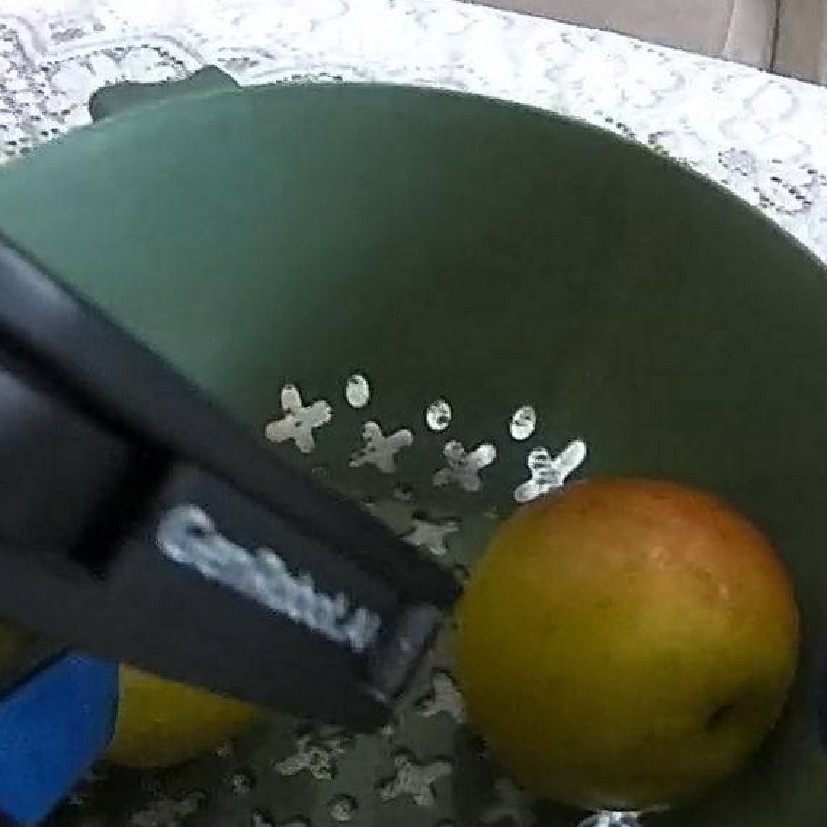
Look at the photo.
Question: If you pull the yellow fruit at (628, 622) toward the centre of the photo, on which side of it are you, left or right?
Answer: left

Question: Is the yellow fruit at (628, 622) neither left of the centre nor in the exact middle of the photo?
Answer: yes

